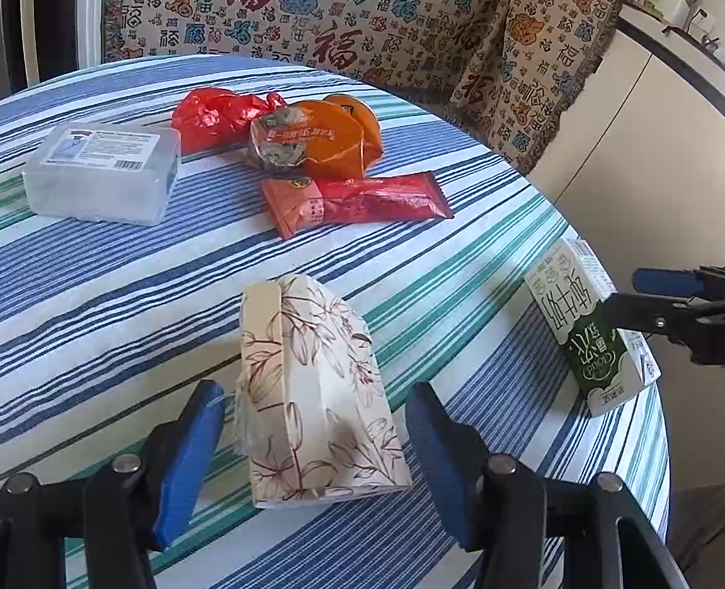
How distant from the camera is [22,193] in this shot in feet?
0.539

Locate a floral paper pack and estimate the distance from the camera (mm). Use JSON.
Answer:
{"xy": [314, 397], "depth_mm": 116}

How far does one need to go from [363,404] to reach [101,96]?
32.7cm

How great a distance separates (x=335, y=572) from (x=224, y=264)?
15.7 centimetres

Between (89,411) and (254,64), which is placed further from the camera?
(254,64)

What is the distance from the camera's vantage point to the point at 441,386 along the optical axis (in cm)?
19.5

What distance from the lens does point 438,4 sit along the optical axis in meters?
0.749

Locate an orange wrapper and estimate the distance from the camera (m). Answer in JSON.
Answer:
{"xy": [320, 145], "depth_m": 0.222}

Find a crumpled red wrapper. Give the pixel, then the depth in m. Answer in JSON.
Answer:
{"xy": [213, 117], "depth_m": 0.219}

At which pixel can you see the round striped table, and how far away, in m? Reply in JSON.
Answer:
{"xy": [5, 303], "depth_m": 0.127}

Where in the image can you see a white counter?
(667, 133)

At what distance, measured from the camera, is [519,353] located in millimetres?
230

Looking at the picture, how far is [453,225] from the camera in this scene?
0.940 ft

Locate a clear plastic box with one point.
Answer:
[103,174]

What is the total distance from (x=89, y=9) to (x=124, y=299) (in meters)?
0.722

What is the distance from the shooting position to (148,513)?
0.059 metres

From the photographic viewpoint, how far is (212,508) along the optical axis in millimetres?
123

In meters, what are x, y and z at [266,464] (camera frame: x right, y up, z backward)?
(-0.028, -0.053, -0.108)

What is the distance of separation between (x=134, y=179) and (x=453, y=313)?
19.5 centimetres

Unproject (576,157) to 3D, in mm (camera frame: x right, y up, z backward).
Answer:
(538, 324, -802)

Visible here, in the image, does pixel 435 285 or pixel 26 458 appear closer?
pixel 26 458

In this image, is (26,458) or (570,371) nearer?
(26,458)

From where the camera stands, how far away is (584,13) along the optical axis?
617 mm
